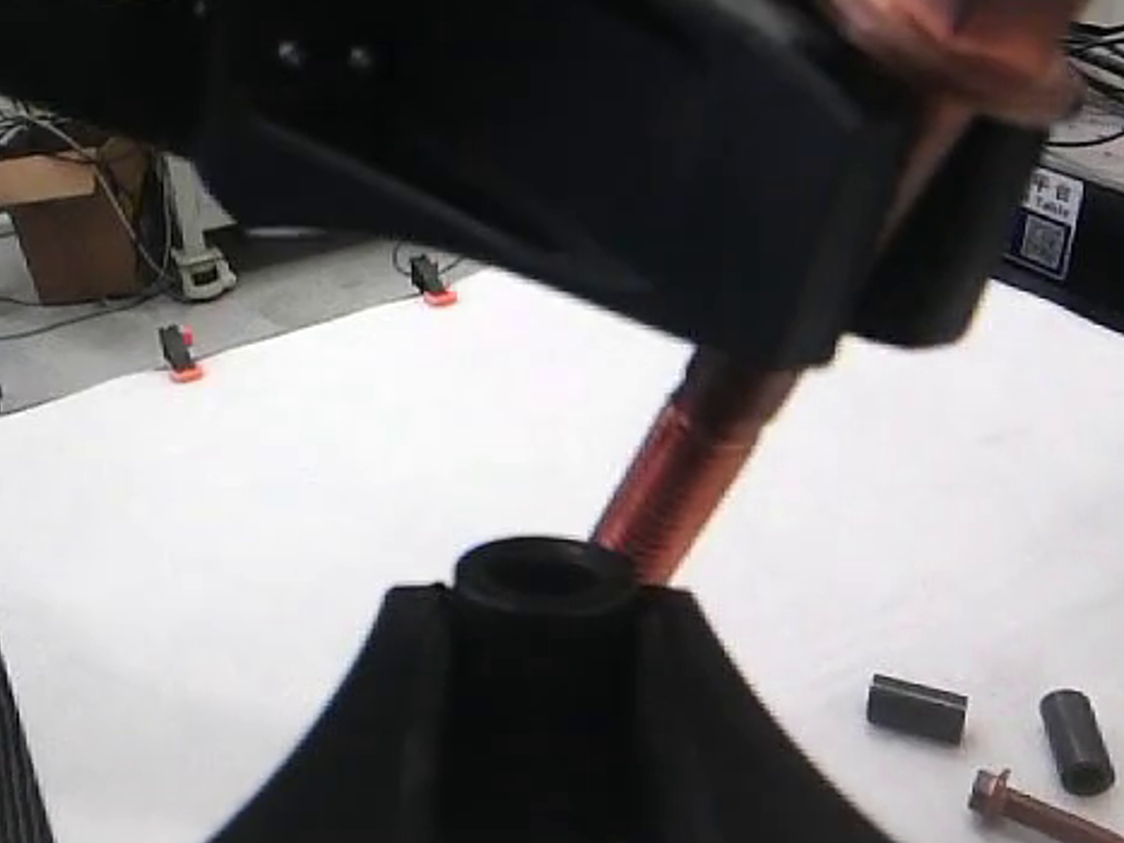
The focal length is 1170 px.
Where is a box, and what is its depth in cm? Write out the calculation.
Position in the image: (83, 256)
Opposite edges: (61, 153), (82, 300)
Size in the image = √((82 - 61)² + (300 - 153)²) = 148 px
Actual size ≈ 32.5 cm
Depth = focal length × actual size / size in the image = 1170 × 32.5 / 148 = 256.9 cm
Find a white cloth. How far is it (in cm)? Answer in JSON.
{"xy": [992, 516], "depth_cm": 55.1}
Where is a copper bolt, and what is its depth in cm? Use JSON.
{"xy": [997, 803], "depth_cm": 40.0}
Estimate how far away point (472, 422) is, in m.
0.647
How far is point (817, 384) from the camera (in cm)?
66.6
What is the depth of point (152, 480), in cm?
61.6
